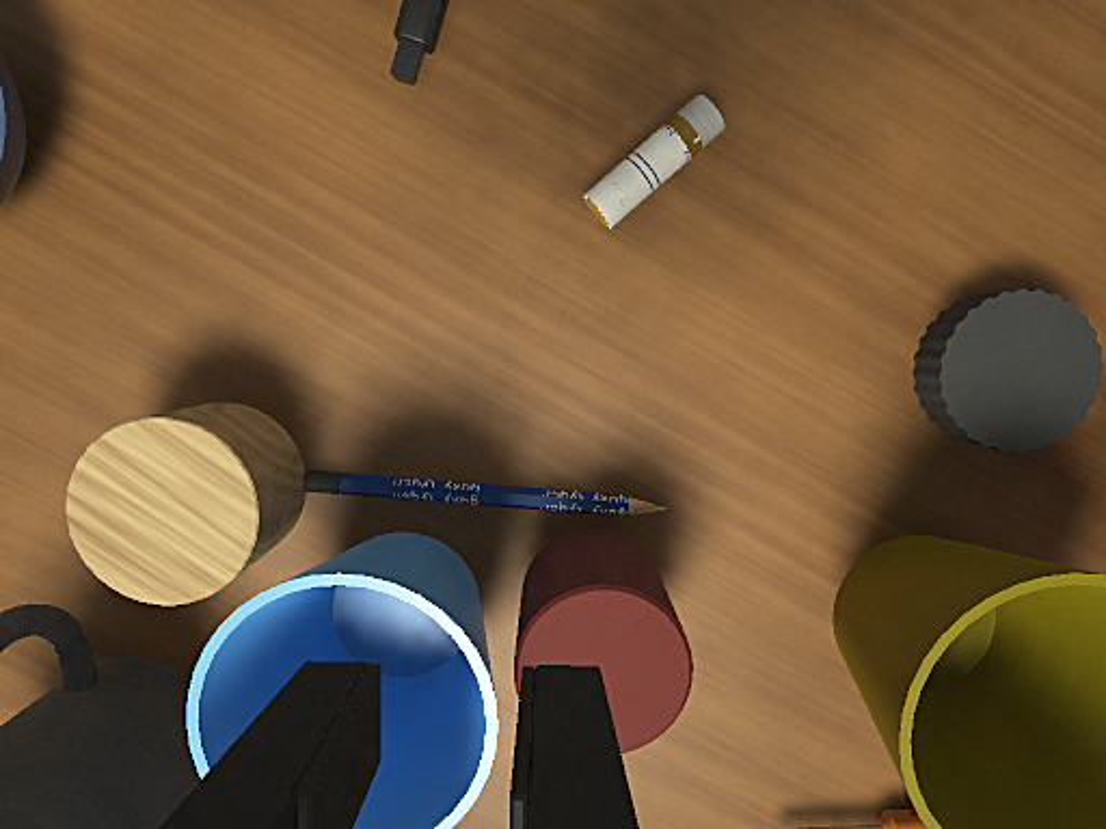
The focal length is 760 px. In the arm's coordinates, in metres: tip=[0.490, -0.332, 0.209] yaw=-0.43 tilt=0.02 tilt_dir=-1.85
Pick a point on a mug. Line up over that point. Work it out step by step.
Mug: at (93, 737)
Going straight down, the gripper lands at: (508, 494)
Error right in the image ≈ -0.123 m
Error up in the image ≈ -0.067 m
Image right, in the arm's axes = (cos(yaw), sin(yaw)) = (cos(-0.43), sin(-0.43)) = (0.909, -0.417)
Image up, in the arm's axes = (-sin(yaw), cos(yaw)) = (0.417, 0.909)
Move = error right × image right + error up × image up = -0.123 × (0.909, -0.417) + (-0.067) × (0.417, 0.909) = (-0.140, -0.010) m
Goal = tip + move = (0.490, -0.332) + (-0.140, -0.010) = (0.350, -0.342) m
Distance to move = √((-0.140)² + (-0.010)²) = 0.140 m
Lined up already (within 0.02 m)? 0.140 ≥ 0.02, so no
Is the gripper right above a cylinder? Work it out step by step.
Cylinder: at (608, 627)
Going straight down, the gripper lands at: (508, 494)
Error right in the image ≈ 0.031 m
Error up in the image ≈ -0.025 m
Image right, in the arm's axes = (cos(yaw), sin(yaw)) = (cos(-0.43), sin(-0.43)) = (0.909, -0.417)
Image up, in the arm's axes = (-sin(yaw), cos(yaw)) = (0.417, 0.909)
Move = error right × image right + error up × image up = 0.031 × (0.909, -0.417) + (-0.025) × (0.417, 0.909) = (0.018, -0.036) m
Goal = tip + move = (0.490, -0.332) + (0.018, -0.036) = (0.508, -0.368) m
Distance to move = √(0.018² + (-0.036)²) = 0.040 m
Lined up (within 0.02 m)? 0.040 ≥ 0.02, so no
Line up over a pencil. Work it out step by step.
Pencil: at (476, 493)
Going straight down, the gripper lands at: (508, 494)
Error right in the image ≈ -0.011 m
Error up in the image ≈ 0.000 m
Image right, in the arm's axes = (cos(yaw), sin(yaw)) = (cos(-0.43), sin(-0.43)) = (0.909, -0.417)
Image up, in the arm's axes = (-sin(yaw), cos(yaw)) = (0.417, 0.909)
Move = error right × image right + error up × image up = -0.011 × (0.909, -0.417) + 0.000 × (0.417, 0.909) = (-0.010, 0.005) m
Goal = tip + move = (0.490, -0.332) + (-0.010, 0.005) = (0.480, -0.327) m
Distance to move = √((-0.010)² + 0.005²) = 0.011 m
Lined up already (within 0.02 m)? 0.011 < 0.02, so yes
